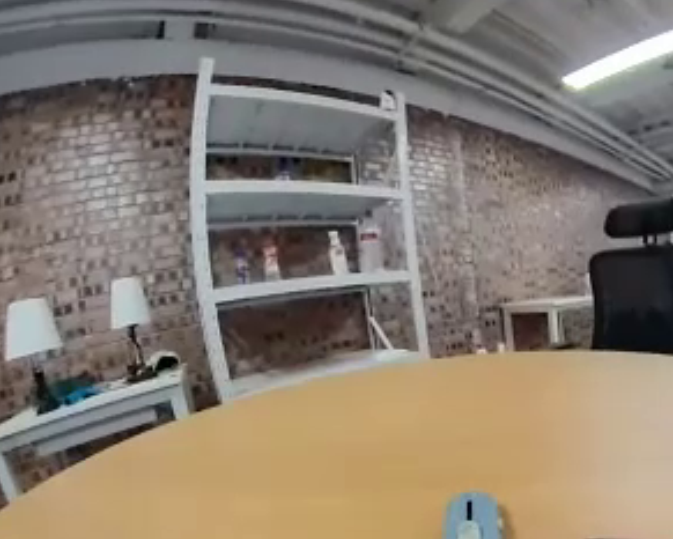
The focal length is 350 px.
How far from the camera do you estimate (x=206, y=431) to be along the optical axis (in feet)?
1.696

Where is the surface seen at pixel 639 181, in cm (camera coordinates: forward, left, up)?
(362.0, -381.1, 151.3)

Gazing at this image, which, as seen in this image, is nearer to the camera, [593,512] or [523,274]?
[593,512]

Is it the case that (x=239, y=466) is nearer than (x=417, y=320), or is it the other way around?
(x=239, y=466)

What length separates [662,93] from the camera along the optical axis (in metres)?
2.496

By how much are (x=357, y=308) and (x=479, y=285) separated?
1112mm

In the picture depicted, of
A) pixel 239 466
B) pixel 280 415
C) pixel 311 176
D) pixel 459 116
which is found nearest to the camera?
pixel 239 466

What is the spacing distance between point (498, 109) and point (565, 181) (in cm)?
108.6

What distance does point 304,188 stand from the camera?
1621mm

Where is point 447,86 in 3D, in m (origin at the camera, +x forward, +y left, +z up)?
(2.778, -0.754, 1.517)

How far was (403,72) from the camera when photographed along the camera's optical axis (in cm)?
265.8

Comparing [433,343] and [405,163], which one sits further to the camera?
[433,343]

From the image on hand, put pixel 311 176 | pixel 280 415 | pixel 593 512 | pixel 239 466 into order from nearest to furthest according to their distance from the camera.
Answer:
1. pixel 593 512
2. pixel 239 466
3. pixel 280 415
4. pixel 311 176

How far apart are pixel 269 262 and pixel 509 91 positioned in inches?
88.94

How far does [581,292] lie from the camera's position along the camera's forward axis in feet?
10.409

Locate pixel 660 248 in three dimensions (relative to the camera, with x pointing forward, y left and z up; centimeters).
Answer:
(94.6, -115.0, 16.3)

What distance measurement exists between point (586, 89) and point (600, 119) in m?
0.397

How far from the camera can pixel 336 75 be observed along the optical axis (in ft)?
8.172

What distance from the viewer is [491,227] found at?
2.809 metres

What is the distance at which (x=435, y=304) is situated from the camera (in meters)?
2.575

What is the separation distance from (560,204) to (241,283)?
3.031 meters

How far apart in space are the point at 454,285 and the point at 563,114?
1916 millimetres

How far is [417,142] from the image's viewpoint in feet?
8.812
